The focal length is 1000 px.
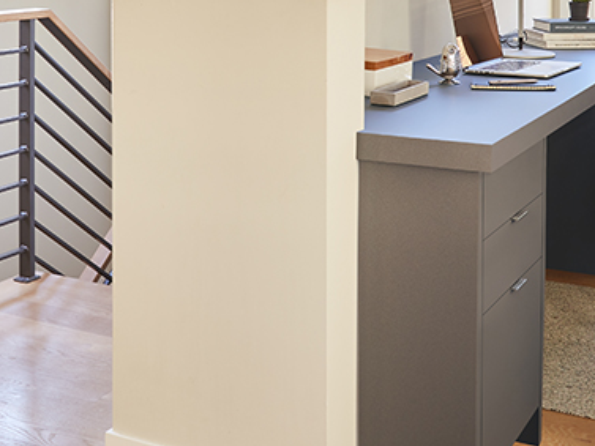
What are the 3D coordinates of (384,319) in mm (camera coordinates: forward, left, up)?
(1896, -165, -180)

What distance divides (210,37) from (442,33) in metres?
1.35

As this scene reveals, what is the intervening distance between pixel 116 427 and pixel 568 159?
76.8 inches

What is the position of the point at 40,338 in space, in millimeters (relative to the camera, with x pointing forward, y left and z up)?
(2967, 727, -323)

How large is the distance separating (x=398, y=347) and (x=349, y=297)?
132 mm

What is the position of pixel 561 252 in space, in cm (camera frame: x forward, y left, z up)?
(354, -95, -11)

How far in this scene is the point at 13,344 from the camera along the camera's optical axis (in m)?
2.92

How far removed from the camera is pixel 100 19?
5519 mm

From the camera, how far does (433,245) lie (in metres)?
1.82

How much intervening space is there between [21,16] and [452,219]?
6.44ft

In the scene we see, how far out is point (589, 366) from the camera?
2705 mm

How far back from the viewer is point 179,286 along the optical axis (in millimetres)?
2011

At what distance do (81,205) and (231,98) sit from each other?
3.74 metres

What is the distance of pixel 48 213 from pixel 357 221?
12.2 ft

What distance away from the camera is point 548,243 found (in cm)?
354

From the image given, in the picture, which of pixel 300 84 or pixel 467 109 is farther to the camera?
pixel 467 109

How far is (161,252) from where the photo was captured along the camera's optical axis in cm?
202

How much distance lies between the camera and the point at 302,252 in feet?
6.02

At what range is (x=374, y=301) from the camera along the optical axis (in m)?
1.90

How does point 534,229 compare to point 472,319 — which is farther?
point 534,229
